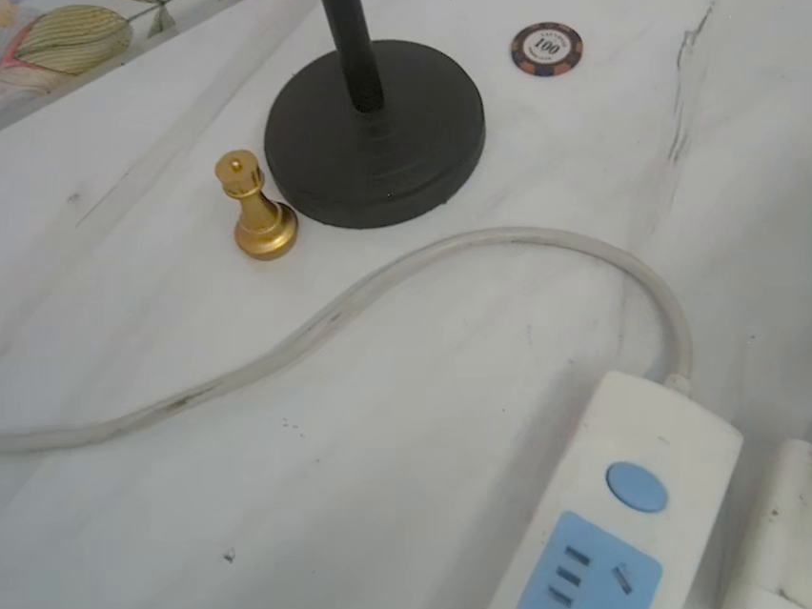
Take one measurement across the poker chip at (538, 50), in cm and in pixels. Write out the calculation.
Actual size ~ 4.0 cm
Endpoints: (511, 50), (583, 50)
Apparent size = 583 - 511 = 72 px
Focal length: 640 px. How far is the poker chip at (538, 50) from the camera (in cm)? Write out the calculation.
Depth = focal length * actual size / apparent size = 640 * 4.0 / 72 = 35.6 cm
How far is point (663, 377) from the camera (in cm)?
25.7
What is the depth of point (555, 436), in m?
0.247
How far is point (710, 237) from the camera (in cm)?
28.9
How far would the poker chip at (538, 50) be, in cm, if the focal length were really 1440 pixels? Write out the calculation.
Depth = focal length * actual size / apparent size = 1440 * 4.0 / 72 = 80.0 cm
